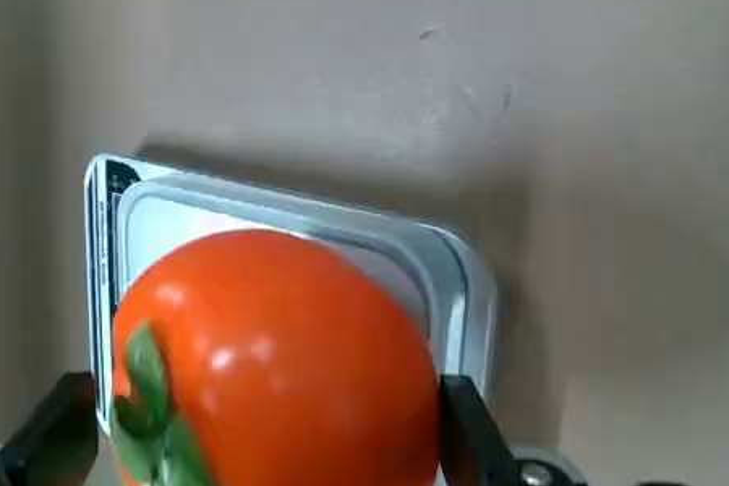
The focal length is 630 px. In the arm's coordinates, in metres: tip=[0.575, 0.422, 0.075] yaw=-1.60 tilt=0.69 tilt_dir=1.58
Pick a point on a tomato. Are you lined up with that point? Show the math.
Tomato: at (272, 381)
Where the gripper would land if lowered vertically: (270, 384)
Offset right in the picture ≈ 0.023 m
Offset up in the picture ≈ 0.018 m
Picture right, in the arm's axes = (cos(yaw), sin(yaw)) = (cos(-1.60), sin(-1.60)) = (-0.029, -1.000)
Picture up, in the arm's axes = (-sin(yaw), cos(yaw)) = (1.000, -0.029)
Move = offset right · picture right + offset up · picture up = 0.023 · (-0.029, -1.000) + 0.018 · (1.000, -0.029) = (0.017, -0.024) m
Target = tip + move = (0.575, 0.422) + (0.017, -0.024) = (0.592, 0.398) m
Distance to move = √(0.017² + (-0.024)²) = 0.029 m
Lined up (within 0.02 m)? 0.029 ≥ 0.02, so no
